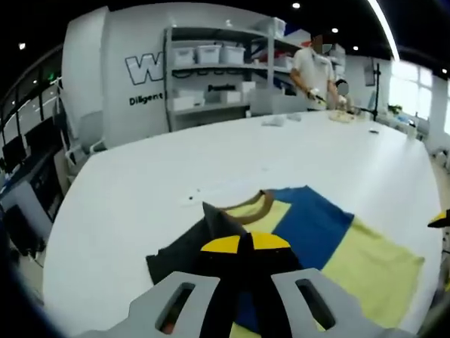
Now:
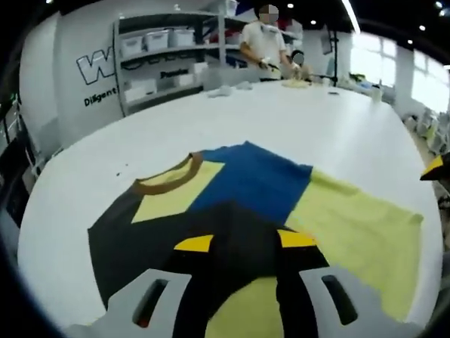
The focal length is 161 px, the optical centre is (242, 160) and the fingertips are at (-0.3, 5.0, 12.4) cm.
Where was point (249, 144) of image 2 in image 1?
[309, 188]
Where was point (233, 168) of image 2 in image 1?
[297, 209]
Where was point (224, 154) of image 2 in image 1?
[290, 195]
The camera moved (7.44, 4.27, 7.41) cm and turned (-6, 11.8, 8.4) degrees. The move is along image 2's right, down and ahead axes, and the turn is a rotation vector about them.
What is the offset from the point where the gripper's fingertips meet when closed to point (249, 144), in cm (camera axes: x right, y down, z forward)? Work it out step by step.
Match in image 1: (309, 188)
Lens distortion: too large to triangulate
Estimated depth ≈ 31.9 cm
Right of the camera = (x − centre x) × depth / focal length = (249 − 242) × 31.9 / 161 = 1.4 cm
Down from the camera = (y − centre y) × depth / focal length = (144 − 160) × 31.9 / 161 = -3.2 cm
From the fingertips = (right, down, depth) − fingertips = (1.4, -3.2, 31.9) − (-0.3, 5.0, 12.4) = (1.7, -8.2, 19.5) cm
Between the fingers? no
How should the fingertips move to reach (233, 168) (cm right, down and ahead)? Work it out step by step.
Match in image 1: (297, 209)
Lens distortion: too large to triangulate
Estimated depth ≈ 25.8 cm
Right of the camera = (x − centre x) × depth / focal length = (233 − 242) × 25.8 / 161 = -1.4 cm
Down from the camera = (y − centre y) × depth / focal length = (168 − 160) × 25.8 / 161 = 1.3 cm
From the fingertips = (right, down, depth) − fingertips = (-1.4, 1.3, 25.8) − (-0.3, 5.0, 12.4) = (-1.1, -3.7, 13.4) cm
Between the fingers? no
